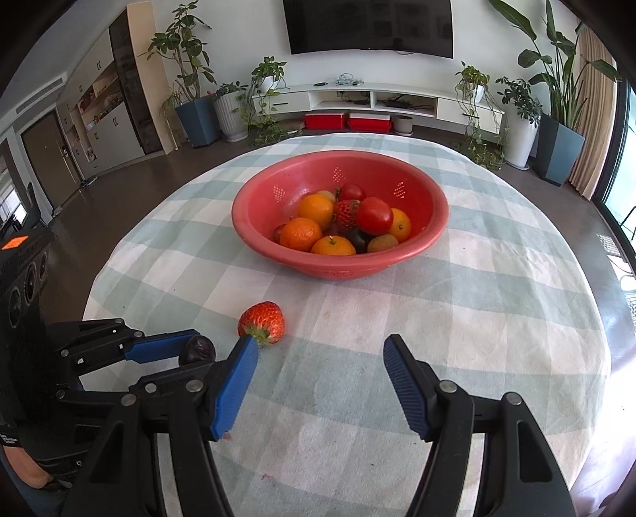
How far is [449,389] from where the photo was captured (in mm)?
71

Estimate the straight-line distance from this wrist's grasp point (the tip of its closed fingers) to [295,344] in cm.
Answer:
5.6

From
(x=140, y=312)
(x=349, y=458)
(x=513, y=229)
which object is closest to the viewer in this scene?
(x=349, y=458)

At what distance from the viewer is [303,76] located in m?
1.637

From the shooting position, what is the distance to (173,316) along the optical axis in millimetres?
204

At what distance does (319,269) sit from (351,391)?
0.085 meters

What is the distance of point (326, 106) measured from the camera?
5.451ft

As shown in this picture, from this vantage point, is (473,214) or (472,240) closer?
(472,240)

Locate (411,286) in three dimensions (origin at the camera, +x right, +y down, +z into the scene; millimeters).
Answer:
(80, 9, 200)

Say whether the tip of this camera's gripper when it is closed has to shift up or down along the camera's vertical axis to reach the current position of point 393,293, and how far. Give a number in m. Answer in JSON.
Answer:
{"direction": "up", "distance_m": 0.022}

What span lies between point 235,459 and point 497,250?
0.311 meters

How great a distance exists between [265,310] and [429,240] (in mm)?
126

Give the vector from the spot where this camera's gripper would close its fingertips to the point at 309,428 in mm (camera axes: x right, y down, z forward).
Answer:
(-7, 63, 9)

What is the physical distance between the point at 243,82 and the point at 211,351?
2.515 m

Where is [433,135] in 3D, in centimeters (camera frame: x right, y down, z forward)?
(97.3, -119.8, 165.1)

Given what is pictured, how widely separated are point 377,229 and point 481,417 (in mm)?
162

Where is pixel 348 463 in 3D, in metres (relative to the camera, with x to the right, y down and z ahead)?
(0.019, 0.118, 0.120)

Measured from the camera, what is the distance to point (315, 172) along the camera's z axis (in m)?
0.276

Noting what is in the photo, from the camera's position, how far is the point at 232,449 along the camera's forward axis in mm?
129

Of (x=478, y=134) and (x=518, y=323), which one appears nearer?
(x=518, y=323)

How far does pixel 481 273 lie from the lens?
0.656 feet

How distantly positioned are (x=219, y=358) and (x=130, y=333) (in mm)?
74

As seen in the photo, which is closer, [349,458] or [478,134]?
[349,458]

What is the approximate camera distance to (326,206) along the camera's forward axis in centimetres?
23.2

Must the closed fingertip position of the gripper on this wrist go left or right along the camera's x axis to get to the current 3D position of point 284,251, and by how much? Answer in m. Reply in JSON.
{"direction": "left", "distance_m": 0.024}

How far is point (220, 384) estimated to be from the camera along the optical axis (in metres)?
0.078

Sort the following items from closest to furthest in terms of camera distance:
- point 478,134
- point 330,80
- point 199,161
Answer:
point 478,134
point 330,80
point 199,161
